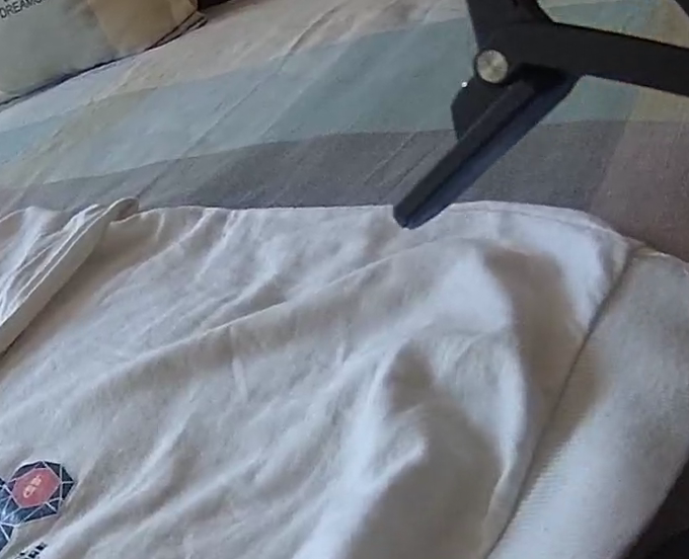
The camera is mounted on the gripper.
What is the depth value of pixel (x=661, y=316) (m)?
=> The camera is separated from pixel (x=661, y=316) by 0.223m.
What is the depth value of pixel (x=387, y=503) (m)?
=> The camera is separated from pixel (x=387, y=503) by 0.193m.
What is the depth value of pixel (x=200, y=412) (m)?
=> The camera is separated from pixel (x=200, y=412) by 0.265m.
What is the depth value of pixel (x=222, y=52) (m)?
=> The camera is separated from pixel (x=222, y=52) by 0.730m.
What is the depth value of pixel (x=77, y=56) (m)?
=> The camera is separated from pixel (x=77, y=56) by 0.941m.
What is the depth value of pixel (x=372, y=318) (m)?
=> The camera is separated from pixel (x=372, y=318) by 0.275m.
